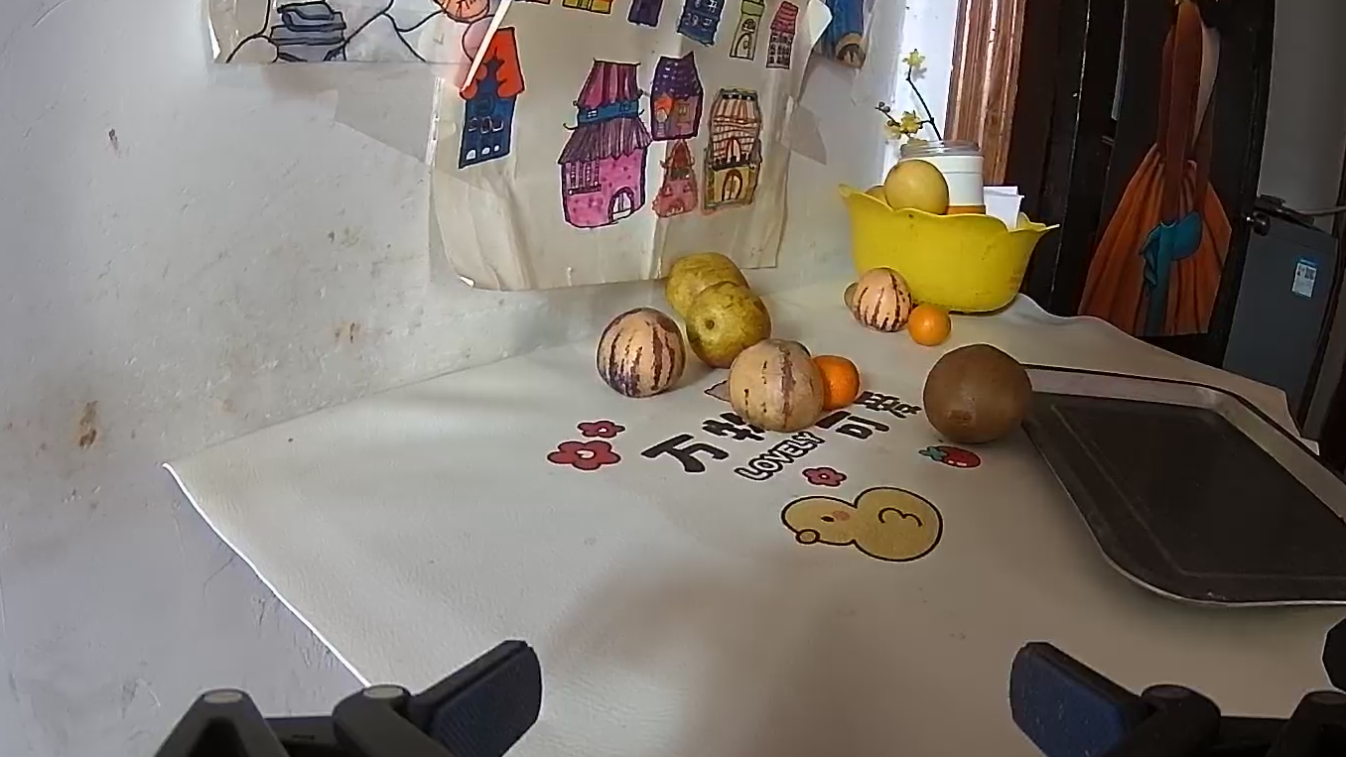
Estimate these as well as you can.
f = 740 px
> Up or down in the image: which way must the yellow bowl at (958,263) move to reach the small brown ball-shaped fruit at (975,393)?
down
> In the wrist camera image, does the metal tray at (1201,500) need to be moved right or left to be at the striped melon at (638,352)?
left
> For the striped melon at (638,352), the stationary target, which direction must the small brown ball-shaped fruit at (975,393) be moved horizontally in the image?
left
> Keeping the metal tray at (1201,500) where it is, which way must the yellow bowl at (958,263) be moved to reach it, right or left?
right
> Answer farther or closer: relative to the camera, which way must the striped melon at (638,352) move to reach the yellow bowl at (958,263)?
farther
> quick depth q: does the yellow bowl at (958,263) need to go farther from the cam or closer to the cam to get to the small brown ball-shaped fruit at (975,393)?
closer
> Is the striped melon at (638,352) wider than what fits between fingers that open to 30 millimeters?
yes
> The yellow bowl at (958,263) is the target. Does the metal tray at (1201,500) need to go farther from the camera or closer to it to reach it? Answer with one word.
farther
